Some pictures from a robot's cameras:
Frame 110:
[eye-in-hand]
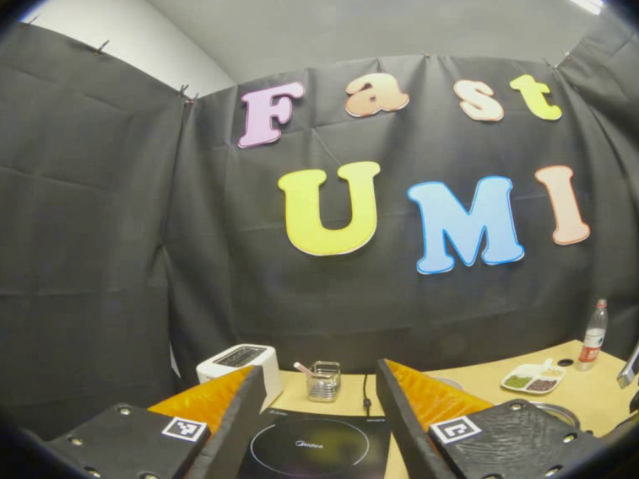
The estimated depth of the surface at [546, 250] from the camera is 687 mm.
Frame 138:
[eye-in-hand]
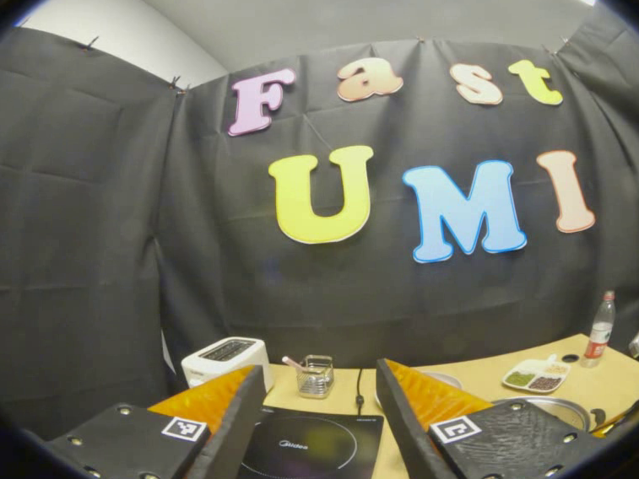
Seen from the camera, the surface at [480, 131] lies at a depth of 735 mm.
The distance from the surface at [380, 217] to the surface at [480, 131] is 510 mm.
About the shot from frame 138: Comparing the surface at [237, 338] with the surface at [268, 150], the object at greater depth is the surface at [268, 150].
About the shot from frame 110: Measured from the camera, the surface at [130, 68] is 791 mm away.
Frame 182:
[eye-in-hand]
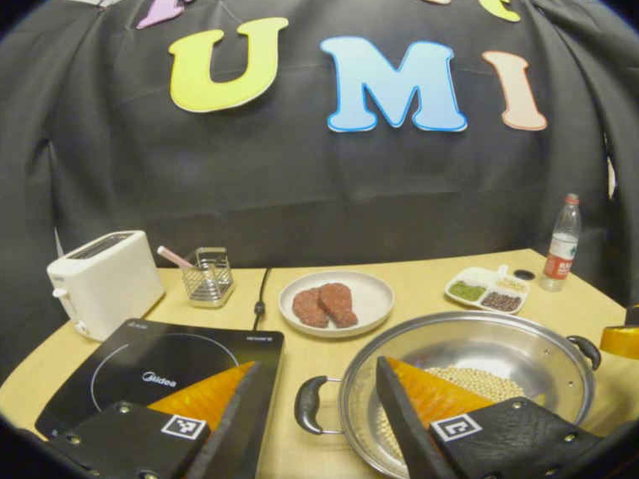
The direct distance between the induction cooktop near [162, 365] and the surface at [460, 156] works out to 818 mm.
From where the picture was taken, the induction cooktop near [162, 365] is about 275 mm away.
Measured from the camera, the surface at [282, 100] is 583 mm away.
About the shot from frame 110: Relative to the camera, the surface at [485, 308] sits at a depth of 733 mm.
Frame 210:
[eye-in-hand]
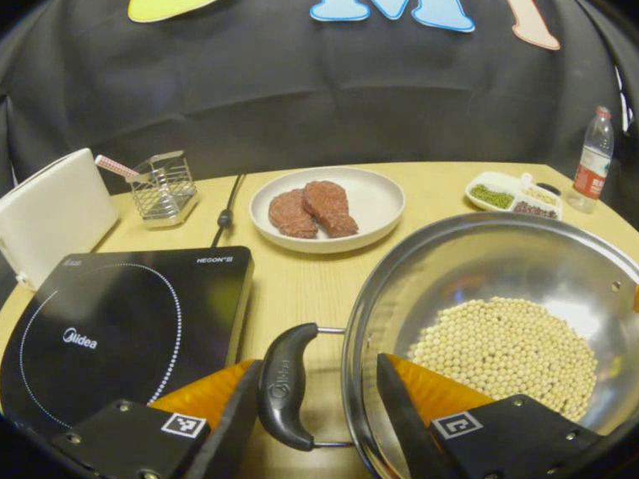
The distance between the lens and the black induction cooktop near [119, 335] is 160 mm.
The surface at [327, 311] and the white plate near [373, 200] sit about 220 mm from each other.
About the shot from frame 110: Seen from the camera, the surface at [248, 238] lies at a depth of 940 mm.
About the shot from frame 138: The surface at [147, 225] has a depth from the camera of 919 mm.
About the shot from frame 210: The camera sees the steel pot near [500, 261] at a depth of 221 mm.
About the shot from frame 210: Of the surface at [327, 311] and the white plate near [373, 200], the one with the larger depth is the white plate near [373, 200].
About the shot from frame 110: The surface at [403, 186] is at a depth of 842 mm.
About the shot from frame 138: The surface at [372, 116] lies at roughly 833 mm from the camera.
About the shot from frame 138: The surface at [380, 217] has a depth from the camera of 796 mm.
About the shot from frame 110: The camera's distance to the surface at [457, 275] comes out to 773 mm.
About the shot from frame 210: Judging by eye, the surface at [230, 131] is 505 mm from the camera.
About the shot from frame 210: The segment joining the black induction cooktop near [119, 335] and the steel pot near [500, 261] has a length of 350 mm.
